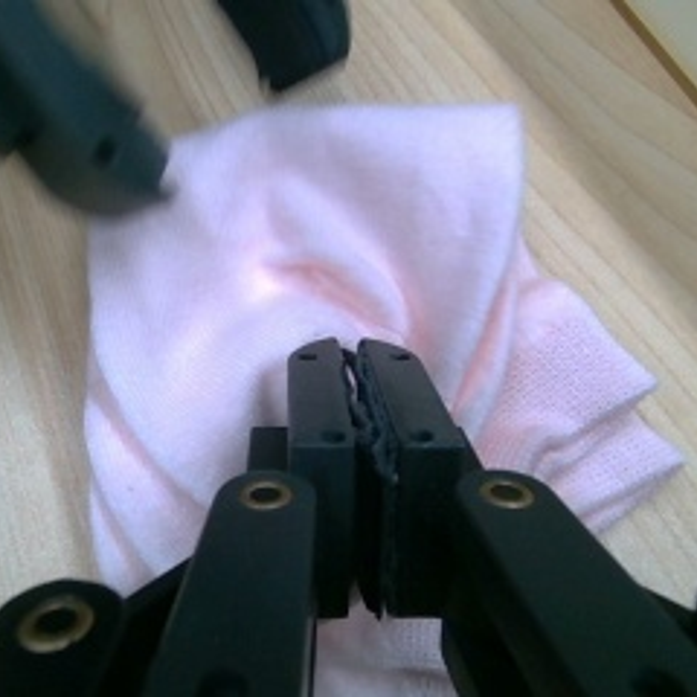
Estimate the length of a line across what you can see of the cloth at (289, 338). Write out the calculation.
Actual size: about 8.2 cm
Edge pixels: (92, 364), (582, 300)
Apparent size = sqrt((582 - 92)^2 + (364 - 300)^2) = 494 px
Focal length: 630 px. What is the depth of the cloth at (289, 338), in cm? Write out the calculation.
Depth = focal length * actual size / apparent size = 630 * 8.2 / 494 = 10.5 cm
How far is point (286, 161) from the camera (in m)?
0.111
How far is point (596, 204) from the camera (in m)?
0.146
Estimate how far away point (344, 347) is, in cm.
10.1
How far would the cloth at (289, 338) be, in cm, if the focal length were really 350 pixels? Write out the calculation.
Depth = focal length * actual size / apparent size = 350 * 8.2 / 494 = 5.8 cm
